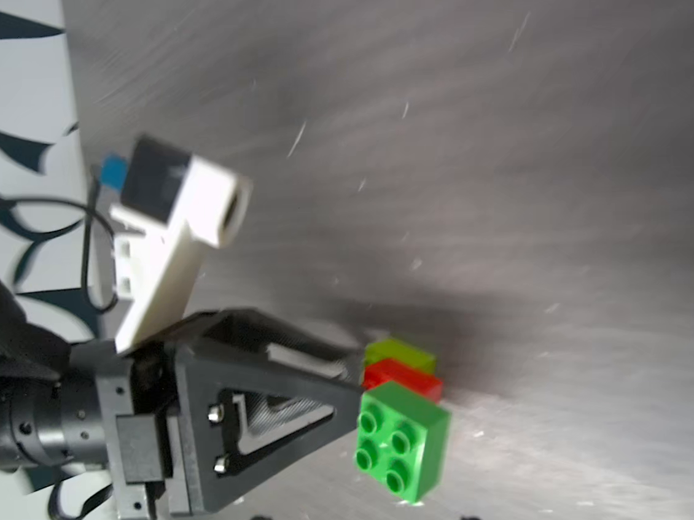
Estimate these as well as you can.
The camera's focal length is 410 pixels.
Q1. i need the depth for the green brick @ [401, 419]
a. 62 millimetres
b. 99 millimetres
c. 157 millimetres
d. 39 millimetres
A1. c

Q2. How much distance lies between the red lego brick @ [389, 368] and the green brick @ [401, 419], point to point?
a. 39 millimetres
b. 67 millimetres
c. 115 millimetres
A2. a

Q3. Not the length, the width: how wide is the green brick @ [401, 419]?
a. 76 millimetres
b. 344 millimetres
c. 162 millimetres
d. 36 millimetres
A3. d

